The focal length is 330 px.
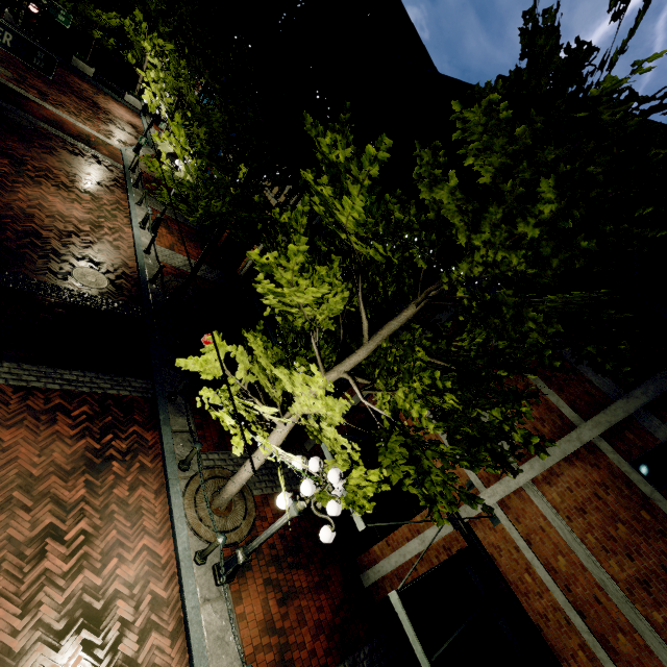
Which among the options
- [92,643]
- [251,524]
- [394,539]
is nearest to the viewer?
[92,643]

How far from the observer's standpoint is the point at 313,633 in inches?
278

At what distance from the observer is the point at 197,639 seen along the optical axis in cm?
571

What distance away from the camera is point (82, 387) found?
7.77m

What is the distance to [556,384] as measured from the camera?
23.6ft

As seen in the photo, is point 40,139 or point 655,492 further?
point 40,139

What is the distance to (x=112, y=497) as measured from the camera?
6.55 metres

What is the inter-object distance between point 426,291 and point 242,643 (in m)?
7.13

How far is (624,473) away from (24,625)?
32.8ft

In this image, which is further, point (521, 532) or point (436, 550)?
point (436, 550)

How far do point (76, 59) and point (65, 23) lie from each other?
1771cm

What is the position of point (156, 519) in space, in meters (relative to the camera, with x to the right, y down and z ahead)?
(-3.59, 3.78, 6.79)

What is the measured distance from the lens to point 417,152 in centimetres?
407

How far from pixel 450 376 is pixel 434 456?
6.00ft

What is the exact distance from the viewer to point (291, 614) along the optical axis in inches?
278

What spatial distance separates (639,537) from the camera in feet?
19.3

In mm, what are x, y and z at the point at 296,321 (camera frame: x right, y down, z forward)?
(-596, -193, 5375)

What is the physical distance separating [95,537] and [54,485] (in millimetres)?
1219

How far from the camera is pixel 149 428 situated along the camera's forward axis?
26.7ft

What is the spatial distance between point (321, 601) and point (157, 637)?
360 centimetres

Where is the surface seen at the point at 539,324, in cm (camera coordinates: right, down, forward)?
(232, -10, 376)

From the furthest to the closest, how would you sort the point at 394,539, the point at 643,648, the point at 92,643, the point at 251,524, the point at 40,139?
the point at 40,139, the point at 394,539, the point at 251,524, the point at 643,648, the point at 92,643
